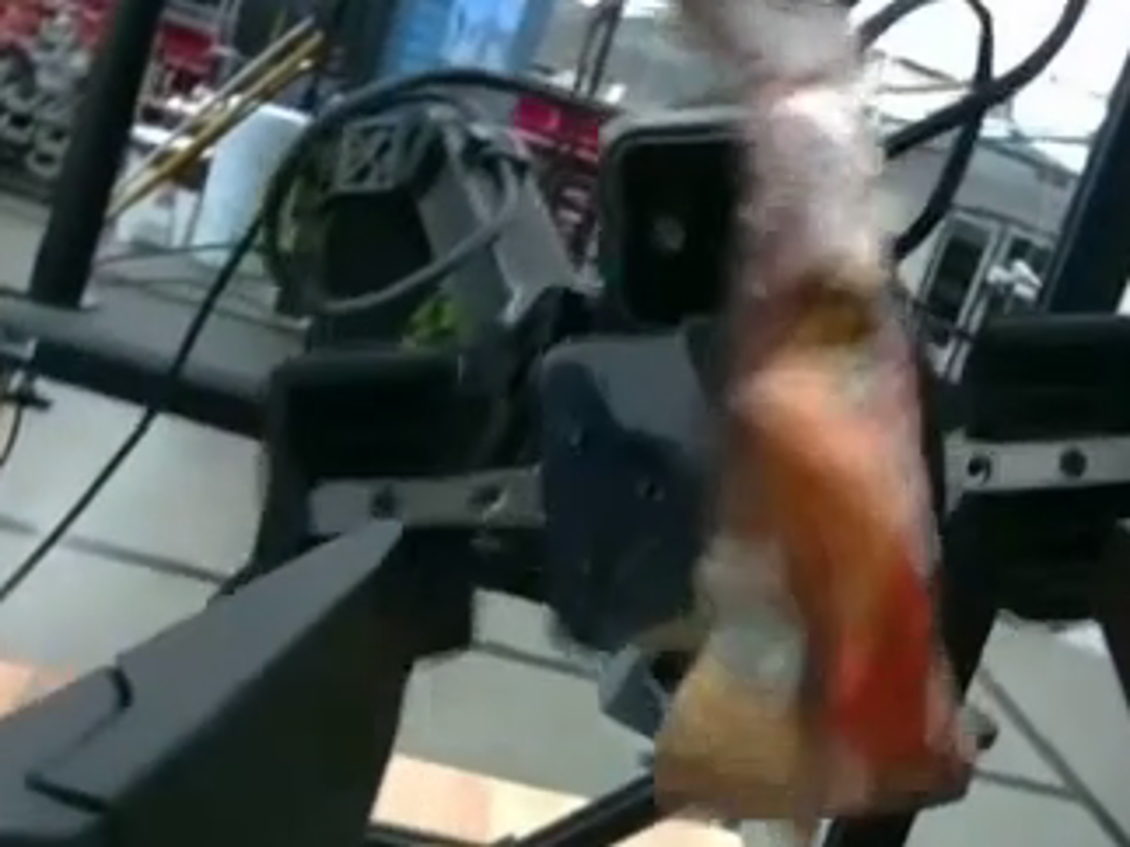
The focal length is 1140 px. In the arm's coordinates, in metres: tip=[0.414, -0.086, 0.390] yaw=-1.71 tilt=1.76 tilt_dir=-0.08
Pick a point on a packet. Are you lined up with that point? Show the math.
Packet: at (802, 428)
Where the gripper would land if lowered vertically: (768, 565)
Gap right in the picture ≈ -0.001 m
Gap up in the picture ≈ 0.005 m
Picture right, in the arm's axes = (cos(yaw), sin(yaw)) = (cos(-1.71), sin(-1.71)) = (-0.139, -0.990)
Picture up, in the arm's axes = (-sin(yaw), cos(yaw)) = (0.990, -0.139)
Move = gap right × picture right + gap up × picture up = -0.001 × (-0.139, -0.990) + 0.005 × (0.990, -0.139) = (0.005, 0.000) m
Goal = tip + move = (0.414, -0.086) + (0.005, 0.000) = (0.419, -0.086) m
Distance to move = √(0.005² + 0.000²) = 0.005 m
Lined up (within 0.02 m)? 0.005 < 0.02, so yes
